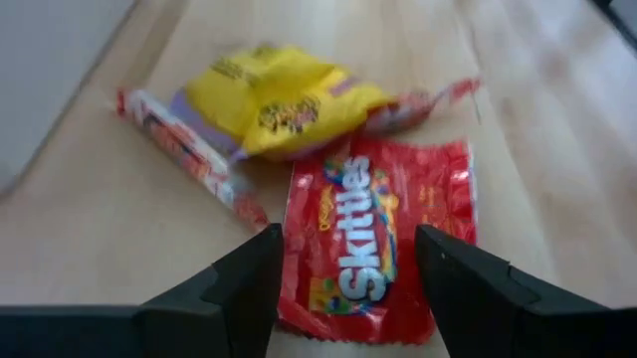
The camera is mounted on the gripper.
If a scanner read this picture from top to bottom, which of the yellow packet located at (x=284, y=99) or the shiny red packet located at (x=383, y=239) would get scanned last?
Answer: The shiny red packet.
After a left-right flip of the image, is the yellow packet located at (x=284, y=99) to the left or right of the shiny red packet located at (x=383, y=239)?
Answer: Right.
